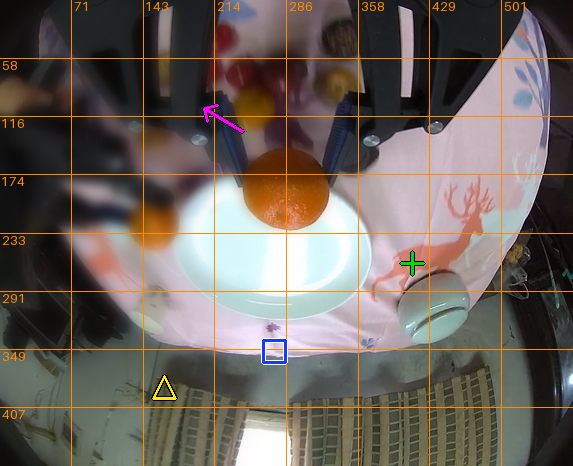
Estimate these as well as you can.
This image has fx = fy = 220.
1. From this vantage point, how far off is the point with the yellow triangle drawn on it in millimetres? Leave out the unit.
691
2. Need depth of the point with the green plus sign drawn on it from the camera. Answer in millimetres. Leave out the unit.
291
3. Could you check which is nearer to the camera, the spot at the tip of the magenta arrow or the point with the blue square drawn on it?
spot at the tip of the magenta arrow
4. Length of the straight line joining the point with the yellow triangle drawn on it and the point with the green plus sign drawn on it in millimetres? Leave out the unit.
1036
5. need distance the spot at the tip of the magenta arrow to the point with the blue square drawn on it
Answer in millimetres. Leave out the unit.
538
